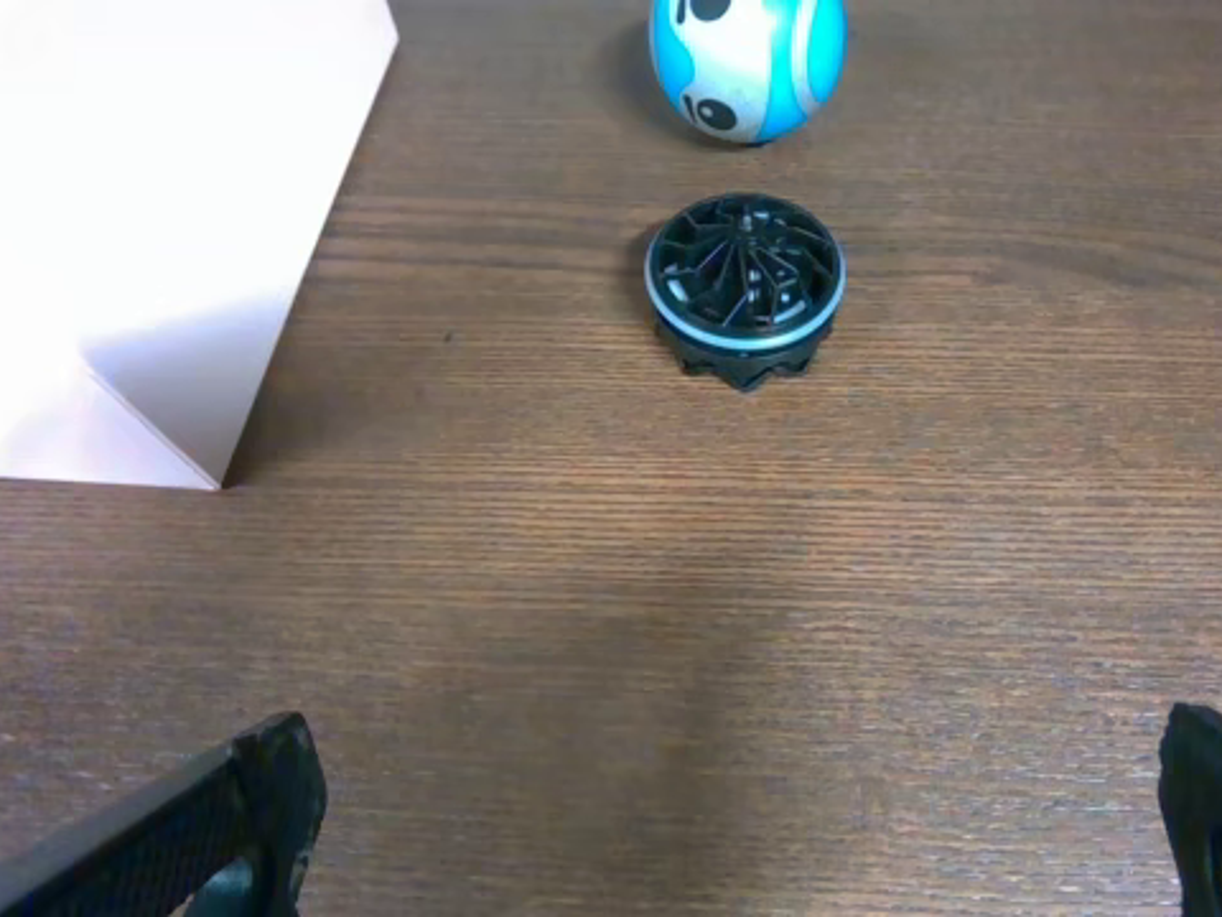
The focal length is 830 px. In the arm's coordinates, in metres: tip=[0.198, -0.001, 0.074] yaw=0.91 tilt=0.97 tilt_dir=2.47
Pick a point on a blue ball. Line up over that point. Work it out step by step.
Blue ball: at (744, 52)
Where the gripper would land: (713, 842)
Gap right in the image ≈ 0.006 m
Gap up in the image ≈ 0.198 m
Image right, in the arm's axes = (cos(yaw), sin(yaw)) = (cos(0.91), sin(0.91)) = (0.614, 0.790)
Image up, in the arm's axes = (-sin(yaw), cos(yaw)) = (-0.790, 0.614)
Move = gap right × image right + gap up × image up = 0.006 × (0.614, 0.790) + 0.198 × (-0.790, 0.614) = (-0.153, 0.126) m
Goal = tip + move = (0.198, -0.001) + (-0.153, 0.126) = (0.045, 0.125) m
Distance to move = √((-0.153)² + 0.126²) = 0.198 m
Already lined up (within 0.02 m)? 0.198 ≥ 0.02, so no
